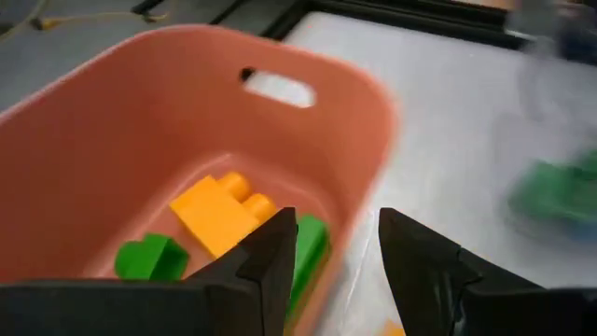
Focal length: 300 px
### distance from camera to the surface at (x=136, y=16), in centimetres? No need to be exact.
It's roughly 234 centimetres from the lens.

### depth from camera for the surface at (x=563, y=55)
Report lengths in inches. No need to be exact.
Estimated at 15 inches.

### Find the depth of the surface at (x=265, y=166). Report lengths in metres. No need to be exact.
0.27 metres, roughly.

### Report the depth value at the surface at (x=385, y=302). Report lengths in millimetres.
Depth: 210 millimetres.

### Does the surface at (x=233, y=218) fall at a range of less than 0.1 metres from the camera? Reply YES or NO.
NO

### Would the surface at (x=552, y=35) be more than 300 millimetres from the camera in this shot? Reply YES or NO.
YES

